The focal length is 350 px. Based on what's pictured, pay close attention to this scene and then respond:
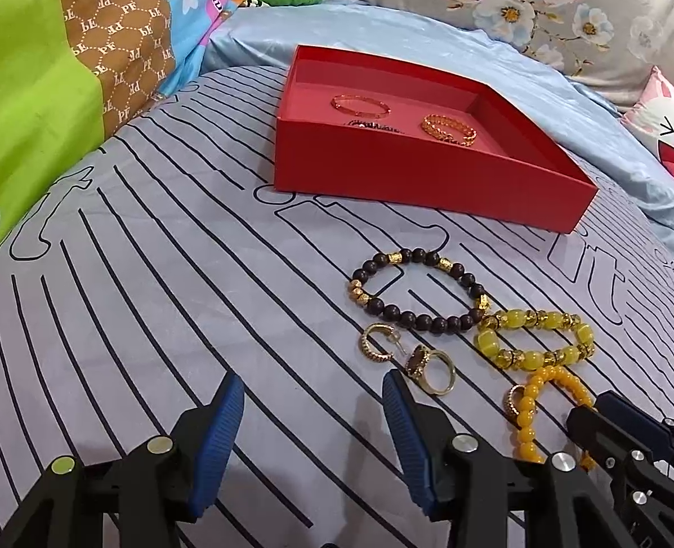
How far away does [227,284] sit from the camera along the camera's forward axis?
15.7 centimetres

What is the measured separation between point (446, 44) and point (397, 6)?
458mm

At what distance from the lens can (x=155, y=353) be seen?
0.127 metres

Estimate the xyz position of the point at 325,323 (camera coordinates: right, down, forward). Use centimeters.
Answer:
(-0.5, 2.2, 15.3)

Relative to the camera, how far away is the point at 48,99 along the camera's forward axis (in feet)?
0.566

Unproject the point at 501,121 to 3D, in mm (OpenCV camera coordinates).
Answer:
(191, -175, 337)

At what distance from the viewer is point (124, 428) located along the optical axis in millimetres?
103

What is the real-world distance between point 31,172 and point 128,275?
14.1 cm

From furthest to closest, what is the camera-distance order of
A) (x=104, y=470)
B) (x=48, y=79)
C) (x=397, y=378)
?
(x=48, y=79) > (x=397, y=378) > (x=104, y=470)

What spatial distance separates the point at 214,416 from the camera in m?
0.085

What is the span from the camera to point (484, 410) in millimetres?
137

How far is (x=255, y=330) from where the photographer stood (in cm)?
14.4

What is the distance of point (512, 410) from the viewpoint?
0.136m

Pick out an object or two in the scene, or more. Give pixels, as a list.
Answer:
- gold rings (429, 369)

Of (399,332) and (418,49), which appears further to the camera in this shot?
(418,49)

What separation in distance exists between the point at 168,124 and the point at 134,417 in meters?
0.247

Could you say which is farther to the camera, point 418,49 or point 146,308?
point 418,49

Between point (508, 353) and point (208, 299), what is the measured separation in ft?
0.474
